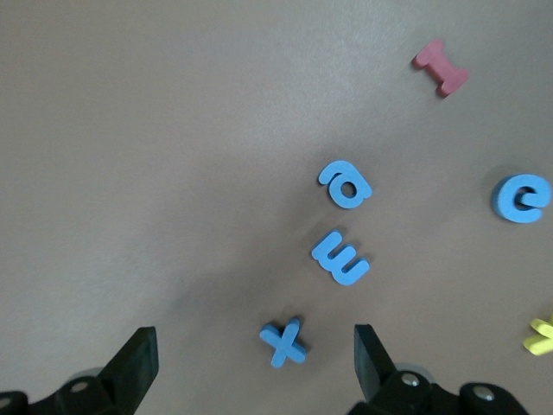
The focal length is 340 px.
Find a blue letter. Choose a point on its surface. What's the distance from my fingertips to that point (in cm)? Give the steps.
Where the fingertips would meet: at (256, 330), depth ~ 16.4 cm
Blue letter: at (527, 190), depth ~ 21.8 cm
Ahead = object depth - fingertip depth = 21.8 - 16.4 = 5.4 cm
Right of the fingertips ~ 17.5 cm
Down from the fingertips ~ -7.2 cm
Distance = sqrt(ahead**2 + right**2 + down**2) = sqrt(5.4**2 + 17.5**2 + (-7.2)**2) = 19.7 cm
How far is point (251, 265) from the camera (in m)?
0.239
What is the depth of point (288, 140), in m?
0.222
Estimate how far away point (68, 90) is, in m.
0.224
